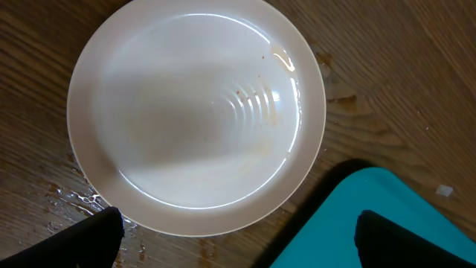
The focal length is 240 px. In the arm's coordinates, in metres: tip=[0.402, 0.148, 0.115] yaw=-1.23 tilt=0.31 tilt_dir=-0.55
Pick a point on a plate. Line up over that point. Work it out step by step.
Plate: pixel (197, 112)
Where the gripper would land: (205, 141)
Gap right in the picture ≈ -0.005 m
Gap up in the picture ≈ 0.024 m
Picture right, in the arm's axes = (cos(yaw), sin(yaw)) = (cos(-1.23), sin(-1.23)) = (0.334, -0.942)
Picture up, in the arm's axes = (-sin(yaw), cos(yaw)) = (0.942, 0.334)
Move = gap right × picture right + gap up × picture up = -0.005 × (0.334, -0.942) + 0.024 × (0.942, 0.334) = (0.021, 0.013) m
Target = tip + move = (0.402, 0.148) + (0.021, 0.013) = (0.423, 0.161) m
Distance to move = √(0.021² + 0.013²) = 0.025 m
Already lined up (within 0.02 m)? 0.025 ≥ 0.02, so no
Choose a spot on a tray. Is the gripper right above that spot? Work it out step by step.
Tray: pixel (349, 205)
Where the gripper would land: (205, 141)
Gap right in the picture ≈ 0.158 m
Gap up in the picture ≈ -0.085 m
Picture right, in the arm's axes = (cos(yaw), sin(yaw)) = (cos(-1.23), sin(-1.23)) = (0.334, -0.942)
Picture up, in the arm's axes = (-sin(yaw), cos(yaw)) = (0.942, 0.334)
Move = gap right × picture right + gap up × picture up = 0.158 × (0.334, -0.942) + (-0.085) × (0.942, 0.334) = (-0.027, -0.177) m
Target = tip + move = (0.402, 0.148) + (-0.027, -0.177) = (0.375, -0.029) m
Distance to move = √((-0.027)² + (-0.177)²) = 0.179 m
Lined up (within 0.02 m)? 0.179 ≥ 0.02, so no
